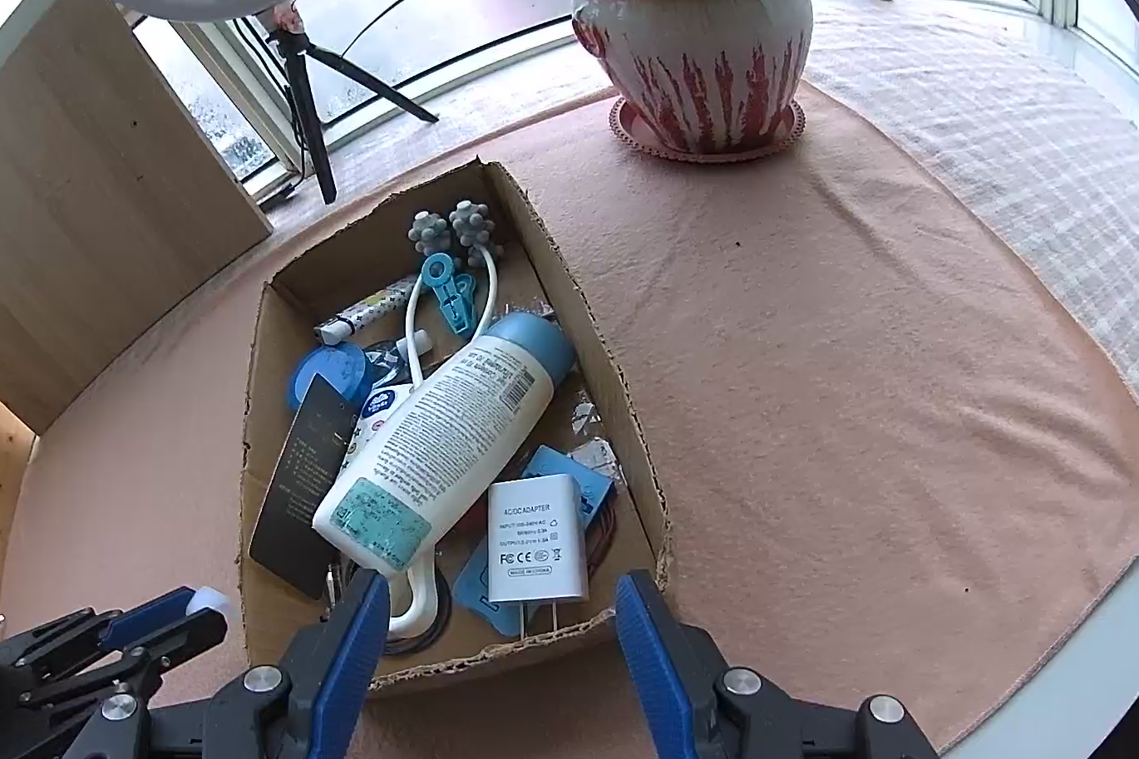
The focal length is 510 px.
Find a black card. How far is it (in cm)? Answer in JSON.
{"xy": [283, 544], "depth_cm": 21.4}
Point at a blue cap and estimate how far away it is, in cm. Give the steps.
Location: (541, 337)
Edge pixels: (503, 316), (570, 366)
Size in pixels = √((570 − 503)² + (366 − 316)²) = 84 px
True size ≈ 4.0 cm
Distance = focal length × true size ÷ size in pixels = 510 × 4.0 ÷ 84 = 24.3 cm
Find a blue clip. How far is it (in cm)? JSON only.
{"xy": [454, 289], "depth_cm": 27.5}
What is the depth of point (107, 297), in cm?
47.4
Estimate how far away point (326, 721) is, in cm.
7.0
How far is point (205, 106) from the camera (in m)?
0.446
